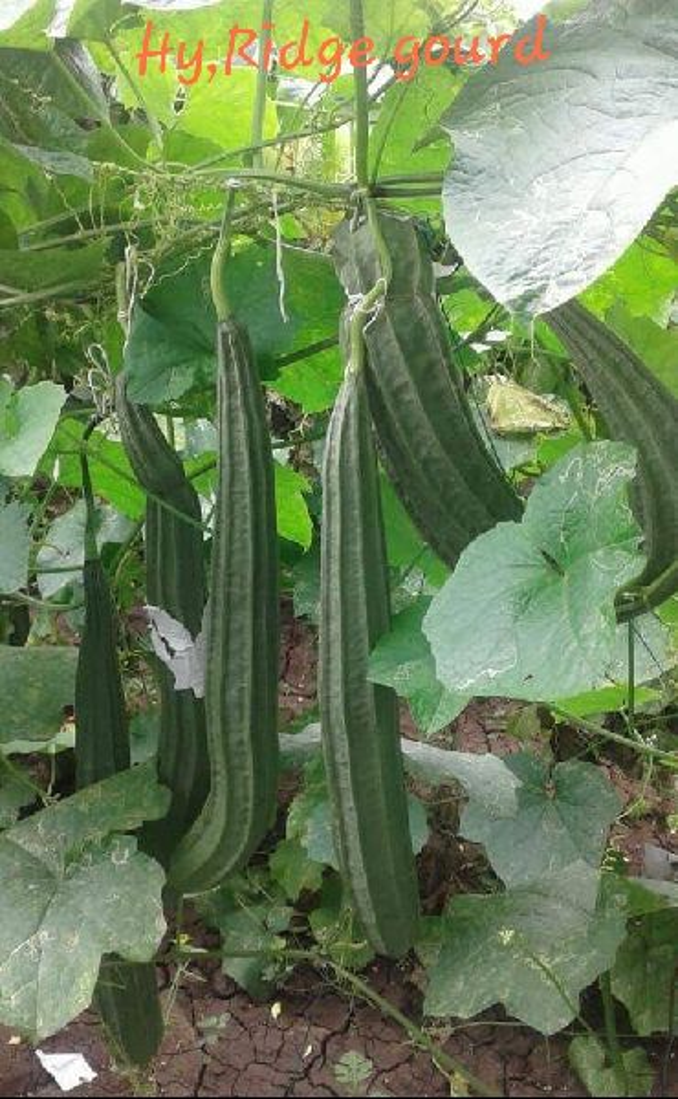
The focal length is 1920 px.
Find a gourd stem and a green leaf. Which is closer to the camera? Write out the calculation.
Gourd stem: at (88, 497), depth ≈ 143.0 cm
Green leaf: at (543, 587), depth ≈ 110.1 cm
Depths: 110.1 < 143.0
Closer: green leaf
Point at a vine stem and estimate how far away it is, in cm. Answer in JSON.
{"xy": [222, 261], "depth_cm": 123.1}
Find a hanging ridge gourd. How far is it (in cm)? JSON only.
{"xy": [354, 695], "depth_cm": 119.5}
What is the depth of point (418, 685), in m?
1.166
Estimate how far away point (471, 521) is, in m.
1.221
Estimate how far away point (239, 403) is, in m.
1.220
